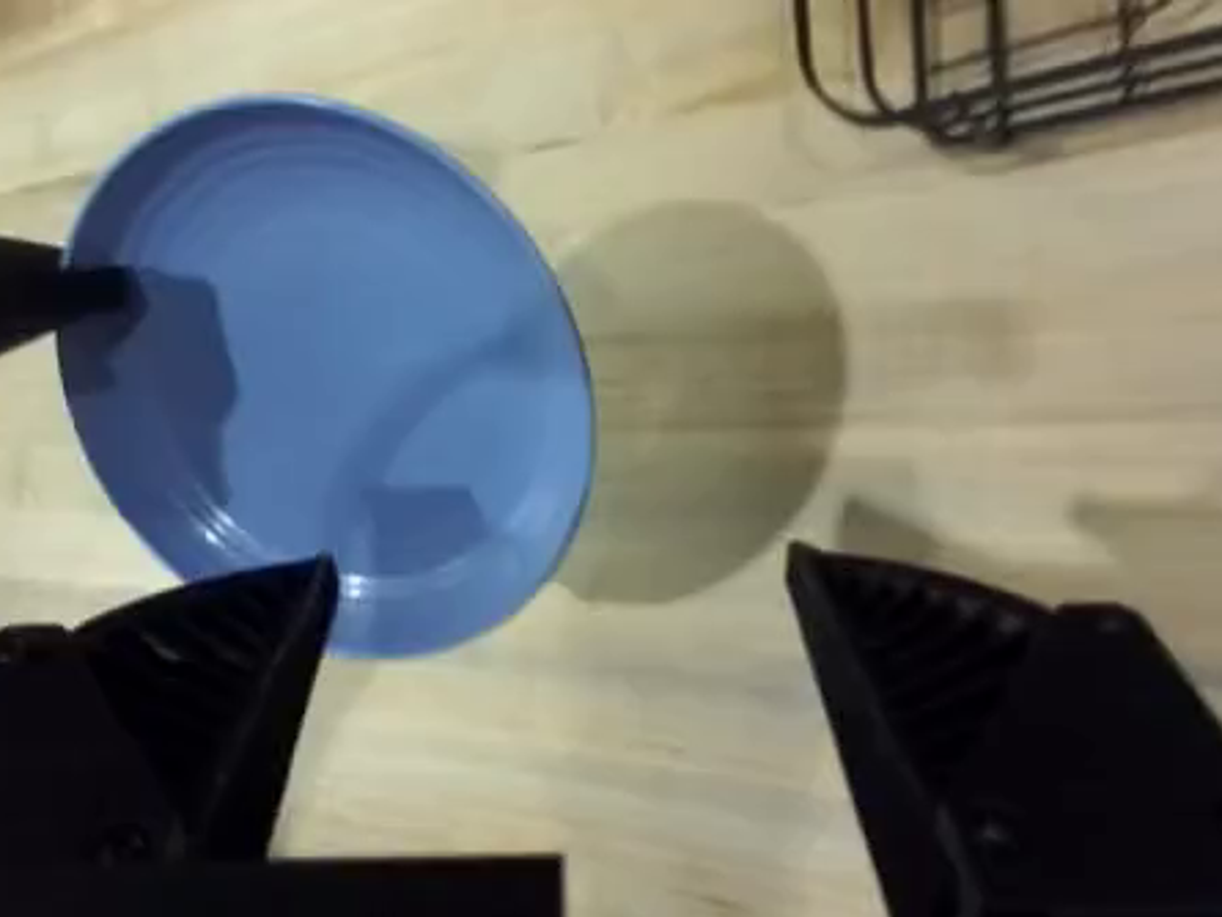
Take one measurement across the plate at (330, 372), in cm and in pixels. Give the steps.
Actual size ≈ 17.4 cm
Opposite edges: (71, 242), (586, 499)
Apparent size = √((586 - 71)² + (499 - 242)²) = 576 px
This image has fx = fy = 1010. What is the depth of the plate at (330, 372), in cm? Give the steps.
Depth = focal length × actual size / apparent size = 1010 × 17.4 / 576 = 30.5 cm
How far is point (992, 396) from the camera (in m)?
0.365
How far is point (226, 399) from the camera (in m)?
0.335
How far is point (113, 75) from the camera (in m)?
0.656
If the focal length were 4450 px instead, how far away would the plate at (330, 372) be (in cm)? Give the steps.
Depth = focal length × actual size / apparent size = 4450 × 17.4 / 576 = 134.4 cm
